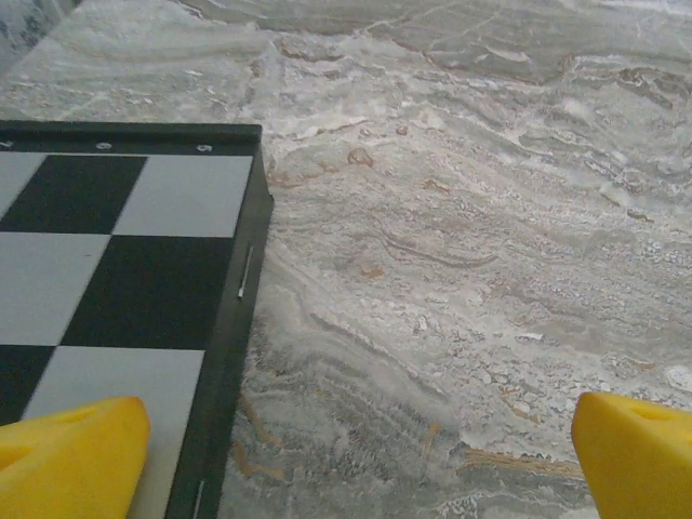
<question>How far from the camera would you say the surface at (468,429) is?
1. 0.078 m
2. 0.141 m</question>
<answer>2.</answer>
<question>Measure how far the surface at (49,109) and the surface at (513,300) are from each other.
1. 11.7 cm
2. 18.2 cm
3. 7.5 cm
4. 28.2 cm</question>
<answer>4.</answer>
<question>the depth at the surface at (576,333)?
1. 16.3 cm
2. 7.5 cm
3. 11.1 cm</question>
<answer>1.</answer>
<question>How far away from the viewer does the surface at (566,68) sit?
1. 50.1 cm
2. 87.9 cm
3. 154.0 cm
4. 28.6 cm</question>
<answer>4.</answer>
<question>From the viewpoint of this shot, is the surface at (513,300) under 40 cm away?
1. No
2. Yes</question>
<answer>2.</answer>
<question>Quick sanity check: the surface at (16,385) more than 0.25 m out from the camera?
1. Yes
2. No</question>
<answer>2.</answer>
